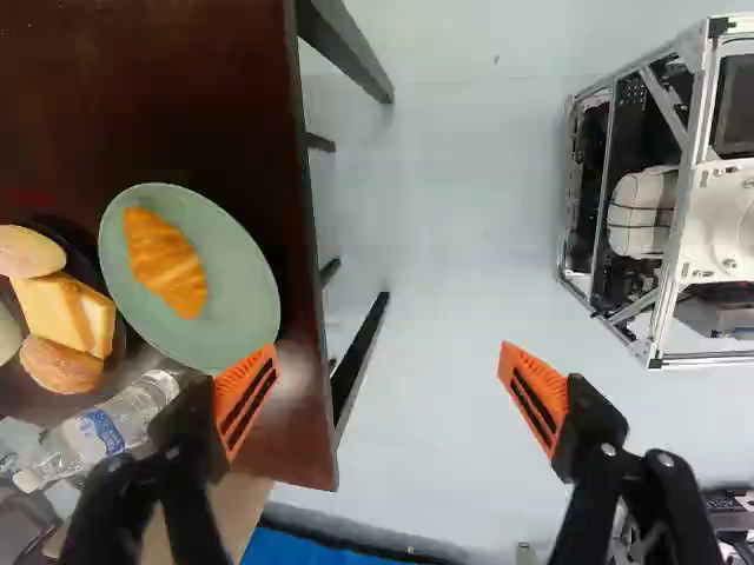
Q1. Which way should the camera pan to bring the round pale green plate near (239, 317) to the middle of the frame: right or left?
A1. left

Q2. To move the dark plate near (79, 247) toward the frame edge it is already nearest, should the wrist yaw left or right?
A2. right

